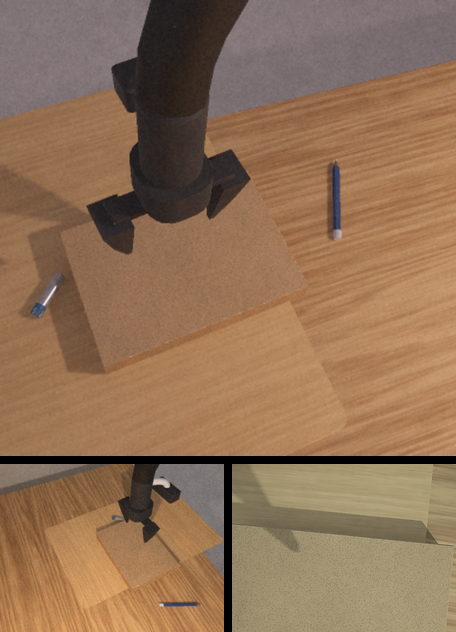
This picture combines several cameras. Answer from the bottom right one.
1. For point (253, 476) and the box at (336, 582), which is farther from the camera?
point (253, 476)
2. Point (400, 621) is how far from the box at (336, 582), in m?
around 0.062 m
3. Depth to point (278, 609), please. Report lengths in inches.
around 6.6 in
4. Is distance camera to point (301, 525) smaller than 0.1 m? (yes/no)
no
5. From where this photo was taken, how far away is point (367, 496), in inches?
around 7.6 in
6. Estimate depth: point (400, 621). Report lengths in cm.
around 16.6 cm
